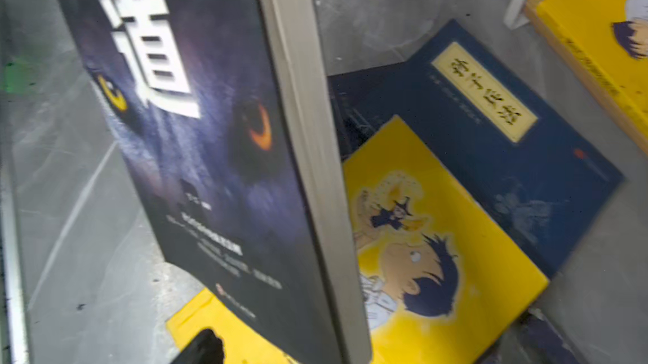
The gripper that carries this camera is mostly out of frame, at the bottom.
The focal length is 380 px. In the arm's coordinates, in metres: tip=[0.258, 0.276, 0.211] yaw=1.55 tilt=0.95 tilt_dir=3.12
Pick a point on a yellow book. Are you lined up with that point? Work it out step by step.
Yellow book: at (449, 280)
Going straight down, the gripper lands at: (351, 344)
Gap right in the image: about 0.062 m
Gap up in the image: about 0.033 m
Image right, in the arm's axes = (cos(yaw), sin(yaw)) = (cos(1.55), sin(1.55)) = (0.021, 1.000)
Image up, in the arm's axes = (-sin(yaw), cos(yaw)) = (-1.000, 0.021)
Move = gap right * image right + gap up * image up = 0.062 * (0.021, 1.000) + 0.033 * (-1.000, 0.021) = (-0.032, 0.063) m
Goal = tip + move = (0.258, 0.276) + (-0.032, 0.063) = (0.226, 0.339) m
Length of the move = sqrt((-0.032)^2 + 0.063^2) = 0.071 m
Lined up (within 0.02 m)? 0.071 >= 0.02, so no
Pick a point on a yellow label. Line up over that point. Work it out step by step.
Yellow label: at (490, 97)
Going straight down, the gripper lands at: (351, 344)
Gap right in the image: about 0.116 m
Gap up in the image: about 0.168 m
Image right, in the arm's axes = (cos(yaw), sin(yaw)) = (cos(1.55), sin(1.55)) = (0.021, 1.000)
Image up, in the arm's axes = (-sin(yaw), cos(yaw)) = (-1.000, 0.021)
Move = gap right * image right + gap up * image up = 0.116 * (0.021, 1.000) + 0.168 * (-1.000, 0.021) = (-0.166, 0.120) m
Goal = tip + move = (0.258, 0.276) + (-0.166, 0.120) = (0.092, 0.396) m
Length of the move = sqrt((-0.166)^2 + 0.120^2) = 0.205 m
Lined up already (within 0.02 m)? 0.205 >= 0.02, so no
